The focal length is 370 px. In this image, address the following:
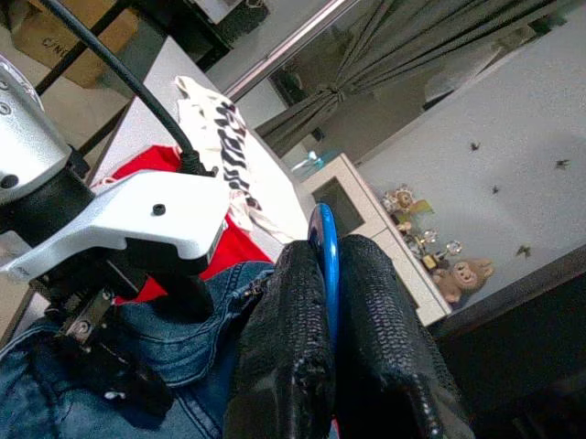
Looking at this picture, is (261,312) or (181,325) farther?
(181,325)

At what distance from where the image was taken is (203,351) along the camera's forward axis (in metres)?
0.232

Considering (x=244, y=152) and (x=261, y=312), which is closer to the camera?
(x=261, y=312)

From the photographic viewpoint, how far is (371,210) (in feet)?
4.559

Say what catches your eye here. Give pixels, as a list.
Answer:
- thin blue hanger [322,261]

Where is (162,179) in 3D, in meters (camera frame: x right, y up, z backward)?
(-0.063, 0.017, -0.178)

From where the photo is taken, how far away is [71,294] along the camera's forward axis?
0.179 m

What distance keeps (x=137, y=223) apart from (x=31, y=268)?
56mm

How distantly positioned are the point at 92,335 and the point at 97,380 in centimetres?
3.2

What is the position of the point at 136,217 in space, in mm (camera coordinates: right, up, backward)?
(-67, -1, -159)

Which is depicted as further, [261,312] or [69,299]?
[69,299]

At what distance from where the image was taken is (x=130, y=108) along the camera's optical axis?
526 mm

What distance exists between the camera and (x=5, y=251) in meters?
0.171

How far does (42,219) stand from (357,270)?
0.517ft

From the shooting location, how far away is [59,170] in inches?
6.89

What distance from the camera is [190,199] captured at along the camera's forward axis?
169 mm

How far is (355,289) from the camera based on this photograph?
0.070 metres

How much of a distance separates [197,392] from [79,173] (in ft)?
0.494
